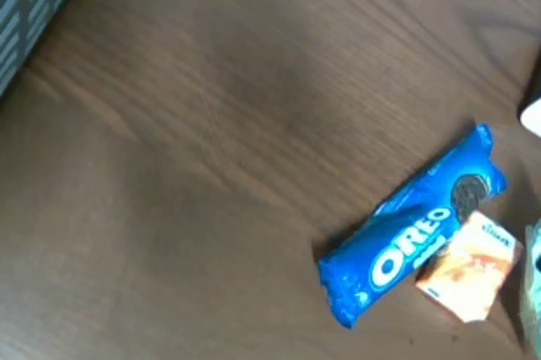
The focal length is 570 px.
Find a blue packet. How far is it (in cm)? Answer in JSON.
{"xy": [418, 218], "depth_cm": 41.4}
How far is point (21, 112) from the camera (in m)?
0.391
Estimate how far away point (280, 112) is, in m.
0.437
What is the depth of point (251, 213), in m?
0.421
